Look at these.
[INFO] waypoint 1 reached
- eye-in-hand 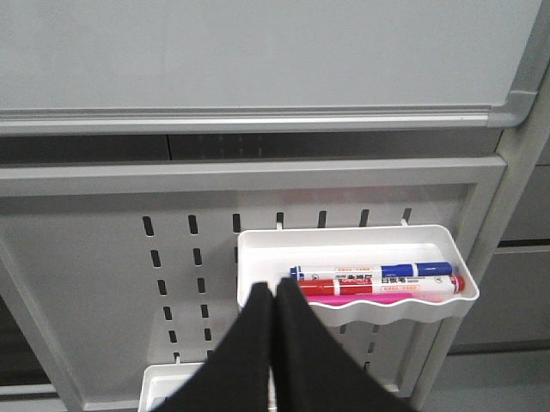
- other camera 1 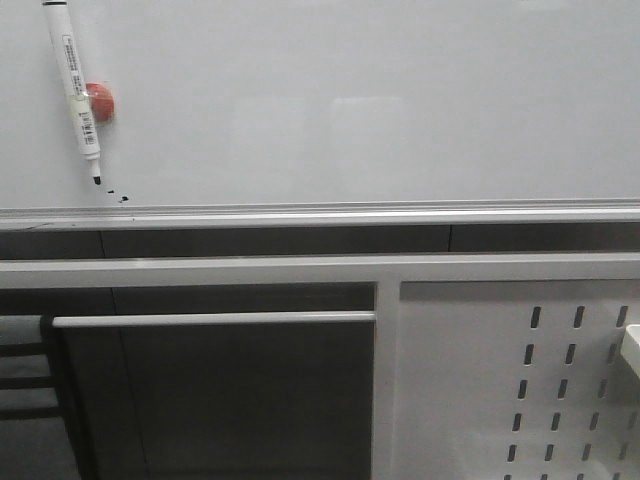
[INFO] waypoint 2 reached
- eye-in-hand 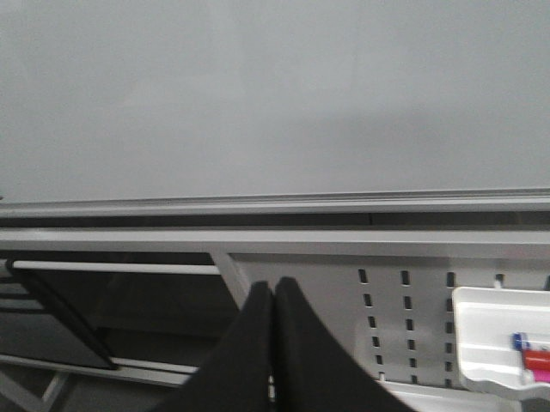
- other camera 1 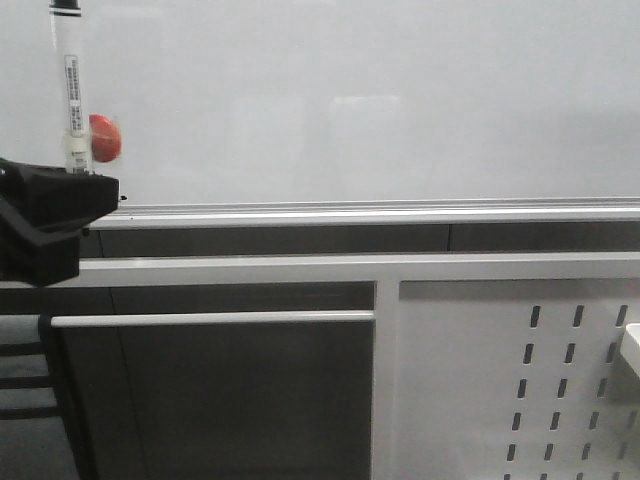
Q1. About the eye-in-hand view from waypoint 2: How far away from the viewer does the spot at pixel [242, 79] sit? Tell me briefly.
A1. 284 mm from the camera.

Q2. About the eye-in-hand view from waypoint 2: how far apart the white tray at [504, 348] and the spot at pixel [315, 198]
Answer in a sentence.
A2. They're about 204 mm apart.

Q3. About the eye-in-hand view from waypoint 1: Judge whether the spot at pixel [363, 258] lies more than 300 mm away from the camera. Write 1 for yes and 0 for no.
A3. 1

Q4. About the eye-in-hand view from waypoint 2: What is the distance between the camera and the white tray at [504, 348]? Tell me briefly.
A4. Estimated at 359 mm.

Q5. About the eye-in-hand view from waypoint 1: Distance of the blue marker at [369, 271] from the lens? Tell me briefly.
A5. Roughly 368 mm from the viewpoint.

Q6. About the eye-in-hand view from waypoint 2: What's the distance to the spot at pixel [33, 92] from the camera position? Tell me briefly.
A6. About 327 mm.

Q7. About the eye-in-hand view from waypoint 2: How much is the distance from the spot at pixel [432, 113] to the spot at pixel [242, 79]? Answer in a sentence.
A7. That's roughly 127 mm.

